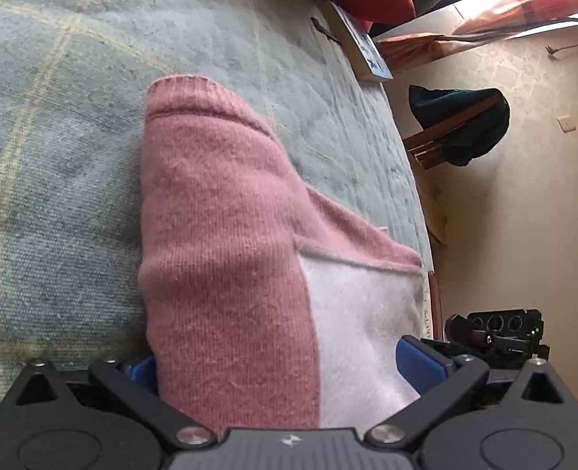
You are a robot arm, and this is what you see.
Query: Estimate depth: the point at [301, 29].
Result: 378 mm
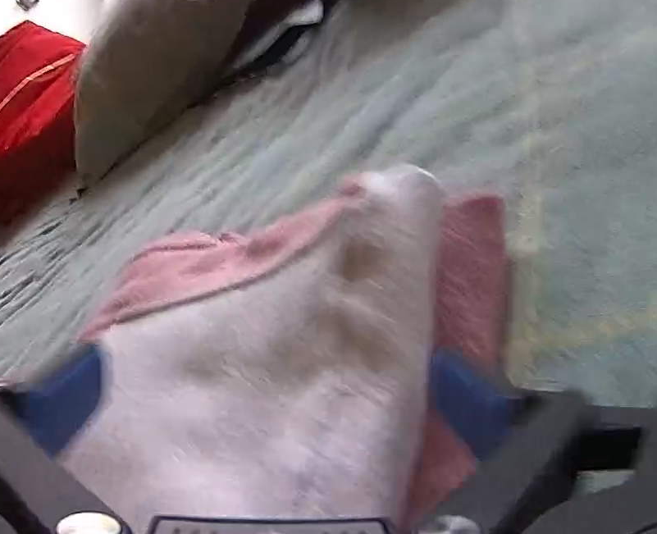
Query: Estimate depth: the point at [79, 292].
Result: 535 mm
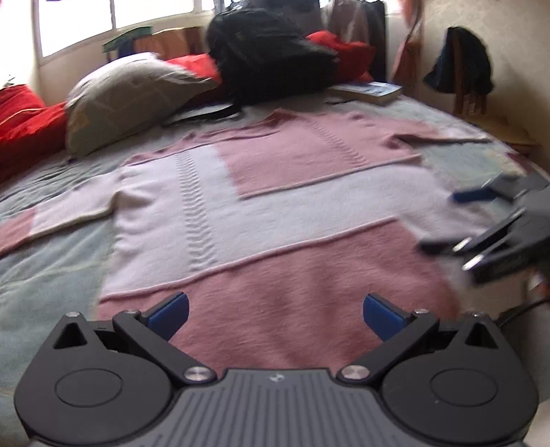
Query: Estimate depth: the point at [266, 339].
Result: 169 mm
